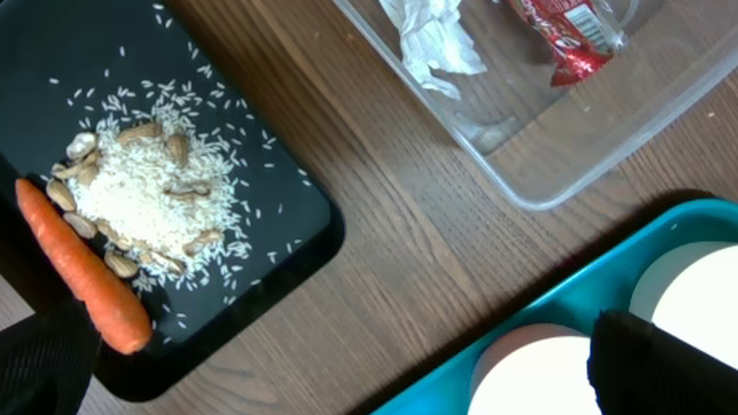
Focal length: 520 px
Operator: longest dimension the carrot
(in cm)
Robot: Around 13.0 cm
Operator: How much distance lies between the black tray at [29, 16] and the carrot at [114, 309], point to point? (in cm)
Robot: Around 19.4 cm
